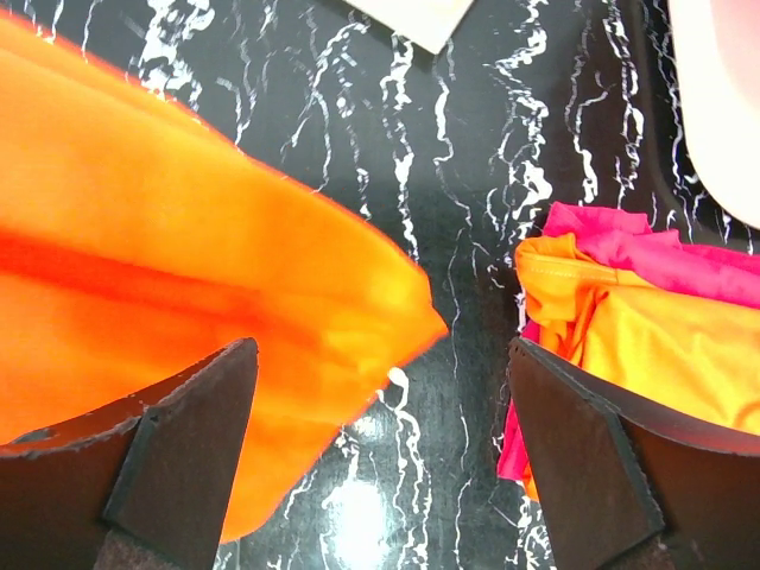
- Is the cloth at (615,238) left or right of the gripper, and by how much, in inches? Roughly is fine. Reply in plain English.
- Laterally, the cloth at (615,238) lies away from the gripper tips by 7 in right.
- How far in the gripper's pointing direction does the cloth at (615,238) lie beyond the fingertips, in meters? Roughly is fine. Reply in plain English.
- The forward offset of the cloth at (615,238) from the gripper's fingertips along the tool axis is 0.17 m.
